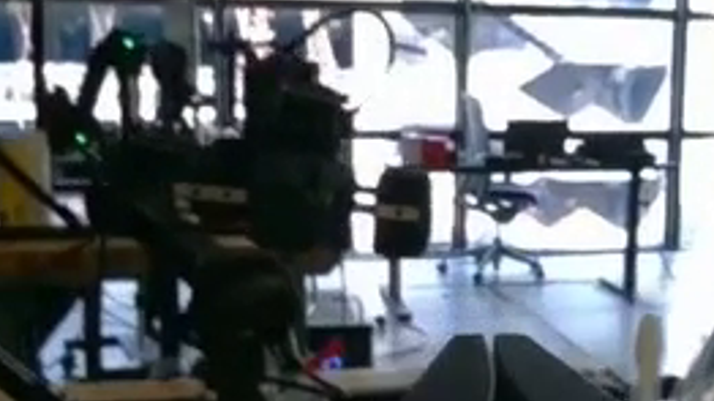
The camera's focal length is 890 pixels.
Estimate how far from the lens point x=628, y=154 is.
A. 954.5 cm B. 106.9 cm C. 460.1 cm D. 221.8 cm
C.
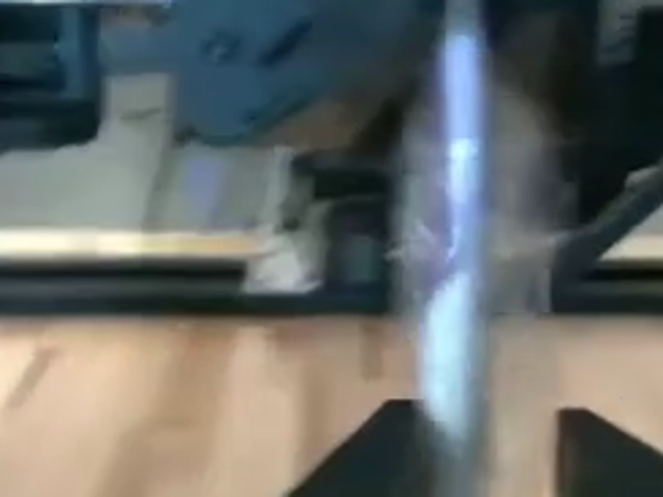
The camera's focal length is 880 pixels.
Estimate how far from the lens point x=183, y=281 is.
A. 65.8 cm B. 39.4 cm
A.
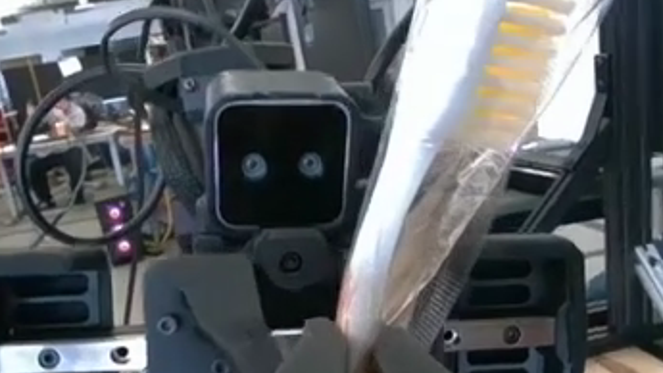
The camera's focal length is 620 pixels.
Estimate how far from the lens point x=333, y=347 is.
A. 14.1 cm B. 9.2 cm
B.
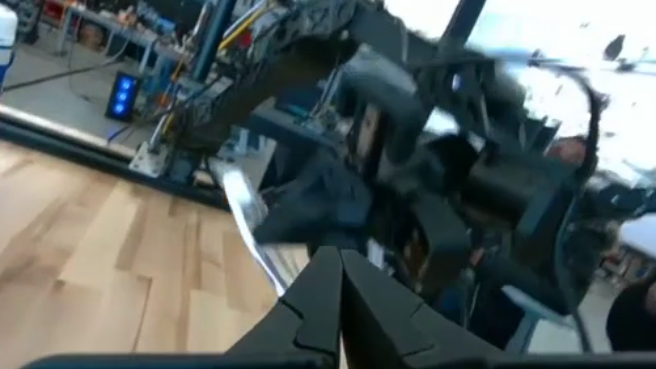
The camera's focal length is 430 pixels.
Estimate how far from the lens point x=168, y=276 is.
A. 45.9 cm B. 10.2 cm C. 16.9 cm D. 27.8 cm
A.
